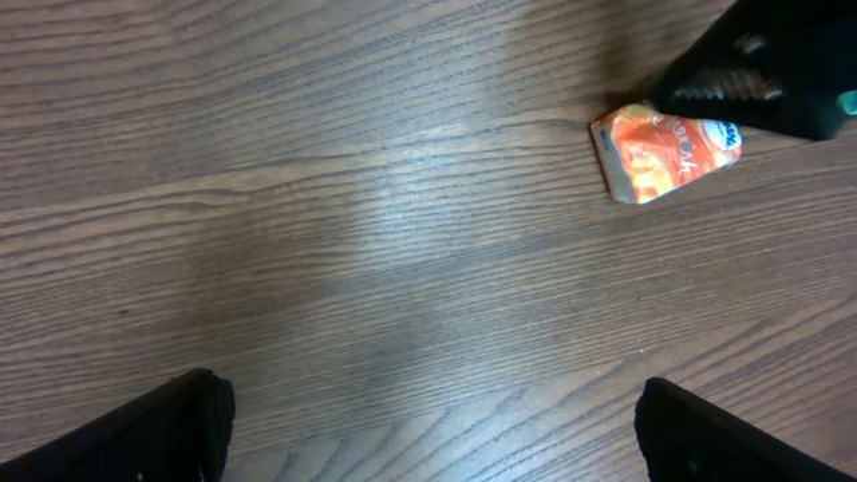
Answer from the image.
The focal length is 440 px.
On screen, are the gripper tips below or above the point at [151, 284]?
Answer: below
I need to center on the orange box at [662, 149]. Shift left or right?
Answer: right
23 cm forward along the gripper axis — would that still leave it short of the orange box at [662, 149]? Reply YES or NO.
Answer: NO
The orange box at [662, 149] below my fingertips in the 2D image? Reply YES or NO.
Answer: NO
